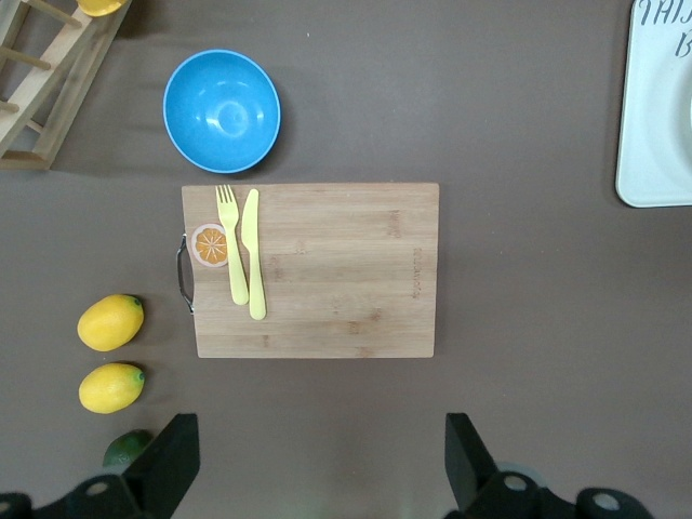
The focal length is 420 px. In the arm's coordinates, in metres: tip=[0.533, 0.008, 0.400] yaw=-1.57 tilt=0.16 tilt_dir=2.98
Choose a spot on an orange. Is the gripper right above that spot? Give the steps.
Orange: at (210, 253)
Going straight down, the gripper lands at: (349, 237)
Gap right in the picture ~ -0.182 m
Gap up in the picture ~ -0.018 m
Picture right, in the arm's axes = (cos(yaw), sin(yaw)) = (cos(-1.57), sin(-1.57)) = (0.001, -1.000)
Picture up, in the arm's axes = (-sin(yaw), cos(yaw)) = (1.000, 0.001)
Move = gap right * picture right + gap up * picture up = -0.182 * (0.001, -1.000) + (-0.018) * (1.000, 0.001) = (-0.018, 0.182) m
New position = tip + move = (0.533, 0.008) + (-0.018, 0.182) = (0.515, 0.190) m
Distance to move = sqrt((-0.018)**2 + 0.182**2) = 0.183 m
Lined up (within 0.02 m)? 0.183 >= 0.02, so no
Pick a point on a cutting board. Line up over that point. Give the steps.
Cutting board: at (349, 249)
Going straight down, the gripper lands at: (349, 237)
Gap right in the picture ~ 0.000 m
Gap up in the picture ~ -0.016 m
Picture right, in the arm's axes = (cos(yaw), sin(yaw)) = (cos(-1.57), sin(-1.57)) = (0.001, -1.000)
Picture up, in the arm's axes = (-sin(yaw), cos(yaw)) = (1.000, 0.001)
Move = gap right * picture right + gap up * picture up = 0.000 * (0.001, -1.000) + (-0.016) * (1.000, 0.001) = (-0.016, 0.000) m
New position = tip + move = (0.533, 0.008) + (-0.016, 0.000) = (0.517, 0.008) m
Distance to move = sqrt((-0.016)**2 + 0.000**2) = 0.016 m
Lined up to begin with (within 0.02 m)? 0.016 < 0.02, so yes
